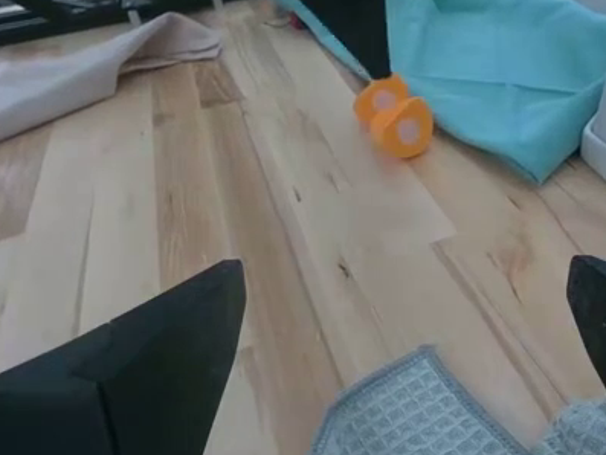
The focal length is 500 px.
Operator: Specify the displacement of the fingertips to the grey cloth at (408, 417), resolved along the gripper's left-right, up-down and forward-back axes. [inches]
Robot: 0.4 inches to the right, 4.0 inches down and 2.4 inches forward, relative to the hand.
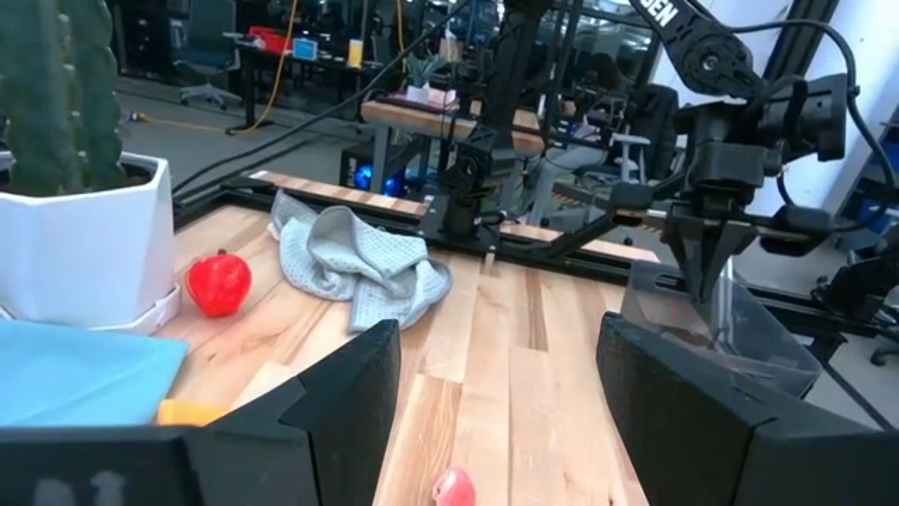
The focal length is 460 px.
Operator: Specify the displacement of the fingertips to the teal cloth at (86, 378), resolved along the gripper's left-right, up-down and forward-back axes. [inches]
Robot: 11.0 inches to the left, 5.5 inches down and 7.2 inches forward, relative to the hand.
